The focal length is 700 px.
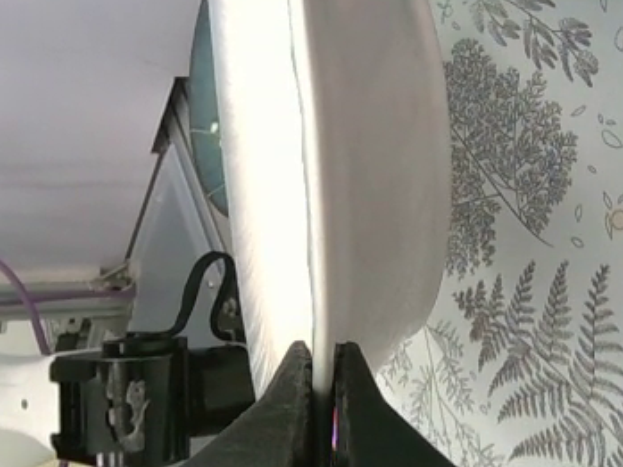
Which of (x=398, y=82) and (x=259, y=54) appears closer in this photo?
(x=398, y=82)

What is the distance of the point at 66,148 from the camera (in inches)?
26.77

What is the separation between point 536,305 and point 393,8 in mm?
191

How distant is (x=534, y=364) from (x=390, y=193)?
188mm

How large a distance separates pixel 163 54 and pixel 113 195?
180 mm

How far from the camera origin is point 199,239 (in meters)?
0.638

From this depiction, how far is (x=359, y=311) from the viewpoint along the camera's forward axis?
0.472ft

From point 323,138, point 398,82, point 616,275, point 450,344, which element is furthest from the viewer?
point 450,344

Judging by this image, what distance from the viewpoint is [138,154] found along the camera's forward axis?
28.22 inches

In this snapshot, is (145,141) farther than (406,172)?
Yes

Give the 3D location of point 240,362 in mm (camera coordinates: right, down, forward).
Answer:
(-49, 89, 482)

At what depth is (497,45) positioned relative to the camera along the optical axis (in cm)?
32.9

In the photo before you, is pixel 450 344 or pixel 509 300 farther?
pixel 450 344

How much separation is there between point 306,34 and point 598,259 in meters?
0.199

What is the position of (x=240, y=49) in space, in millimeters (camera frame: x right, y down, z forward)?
(-25, -66, 255)

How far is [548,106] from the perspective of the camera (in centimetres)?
30.1

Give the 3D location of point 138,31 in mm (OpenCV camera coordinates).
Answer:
(-148, -173, 612)

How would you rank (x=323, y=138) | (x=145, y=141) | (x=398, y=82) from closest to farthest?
(x=323, y=138) < (x=398, y=82) < (x=145, y=141)

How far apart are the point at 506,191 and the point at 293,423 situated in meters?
0.249

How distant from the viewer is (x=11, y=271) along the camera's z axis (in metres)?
0.753

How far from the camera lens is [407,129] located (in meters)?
0.153

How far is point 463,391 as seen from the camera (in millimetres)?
341

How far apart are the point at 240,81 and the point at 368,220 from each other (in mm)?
138
